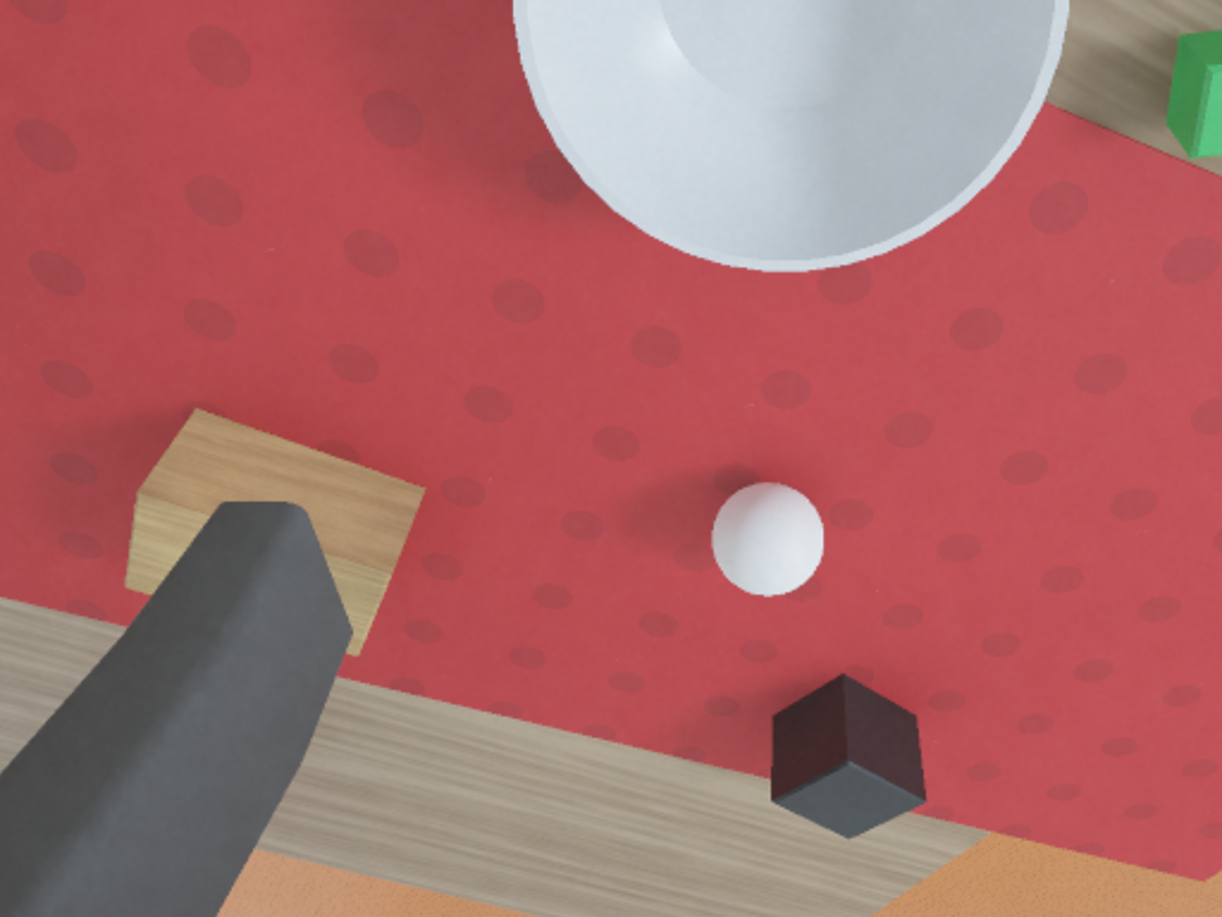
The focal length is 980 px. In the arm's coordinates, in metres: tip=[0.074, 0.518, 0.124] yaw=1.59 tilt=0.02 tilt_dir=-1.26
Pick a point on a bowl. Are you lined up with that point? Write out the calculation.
Bowl: pixel (791, 39)
Spot straight below the gripper: (802, 13)
Gap right in the image ≈ -0.002 m
Gap up in the image ≈ -0.006 m
Image right, in the arm's axes = (cos(yaw), sin(yaw)) = (cos(1.59), sin(1.59)) = (-0.019, 1.000)
Image up, in the arm's axes = (-sin(yaw), cos(yaw)) = (-1.000, -0.019)
Move = gap right × image right + gap up × image up = -0.002 × (-0.019, 1.000) + (-0.006) × (-1.000, -0.019) = (0.006, -0.002) m
New position = tip + move = (0.074, 0.518) + (0.006, -0.002) = (0.080, 0.516) m
Distance to move = √(0.006² + (-0.002)²) = 0.006 m
Lined up (within 0.02 m)? 0.006 < 0.02, so yes
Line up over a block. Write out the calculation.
Block: pixel (273, 469)
Spot straight below the gripper: (802, 13)
Gap right in the image ≈ -0.175 m
Gap up in the image ≈ -0.155 m
Image right, in the arm's axes = (cos(yaw), sin(yaw)) = (cos(1.59), sin(1.59)) = (-0.019, 1.000)
Image up, in the arm's axes = (-sin(yaw), cos(yaw)) = (-1.000, -0.019)
Move = gap right × image right + gap up × image up = -0.175 × (-0.019, 1.000) + (-0.155) × (-1.000, -0.019) = (0.158, -0.172) m
New position = tip + move = (0.074, 0.518) + (0.158, -0.172) = (0.232, 0.346) m
Distance to move = √(0.158² + (-0.172)²) = 0.234 m
Lined up before moving (within 0.02 m)? 0.234 ≥ 0.02, so no
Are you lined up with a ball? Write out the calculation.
Ball: pixel (767, 538)
Spot straight below the gripper: (802, 13)
Gap right in the image ≈ -0.002 m
Gap up in the image ≈ -0.161 m
Image right, in the arm's axes = (cos(yaw), sin(yaw)) = (cos(1.59), sin(1.59)) = (-0.019, 1.000)
Image up, in the arm's axes = (-sin(yaw), cos(yaw)) = (-1.000, -0.019)
Move = gap right × image right + gap up × image up = -0.002 × (-0.019, 1.000) + (-0.161) × (-1.000, -0.019) = (0.161, 0.001) m
New position = tip + move = (0.074, 0.518) + (0.161, 0.001) = (0.235, 0.519) m
Distance to move = √(0.161² + 0.001²) = 0.161 m
Lined up (within 0.02 m)? 0.161 ≥ 0.02, so no
